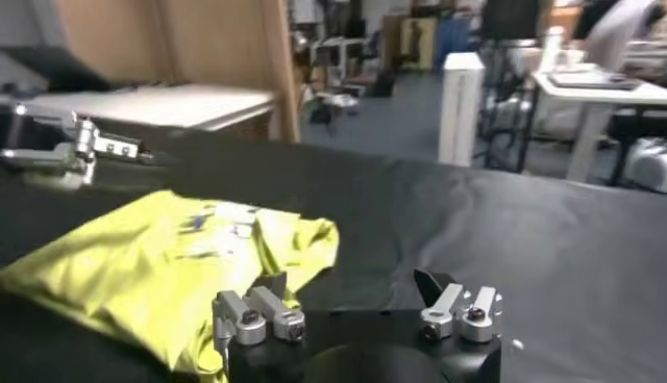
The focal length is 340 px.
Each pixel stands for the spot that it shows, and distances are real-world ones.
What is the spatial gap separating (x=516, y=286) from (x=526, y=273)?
0.094 feet

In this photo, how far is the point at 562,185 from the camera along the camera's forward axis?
498mm

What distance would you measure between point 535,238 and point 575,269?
0.162 feet

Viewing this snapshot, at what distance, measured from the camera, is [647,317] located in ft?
0.991

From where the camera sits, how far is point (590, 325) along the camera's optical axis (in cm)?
28.8

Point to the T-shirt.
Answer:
(156, 260)

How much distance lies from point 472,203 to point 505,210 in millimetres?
41

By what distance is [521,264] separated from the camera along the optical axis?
13.57 inches

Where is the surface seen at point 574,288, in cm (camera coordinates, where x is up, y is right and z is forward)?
(-8.7, 22.7, 32.3)

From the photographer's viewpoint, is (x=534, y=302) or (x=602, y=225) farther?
(x=602, y=225)

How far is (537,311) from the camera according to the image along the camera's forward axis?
0.293 meters

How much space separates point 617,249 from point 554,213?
0.074 metres

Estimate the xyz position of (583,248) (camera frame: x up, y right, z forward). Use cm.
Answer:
(-5.6, 27.5, 37.8)

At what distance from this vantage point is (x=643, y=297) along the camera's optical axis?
1.059 ft

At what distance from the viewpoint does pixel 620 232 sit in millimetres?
411

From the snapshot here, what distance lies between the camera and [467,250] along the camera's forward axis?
35.5cm
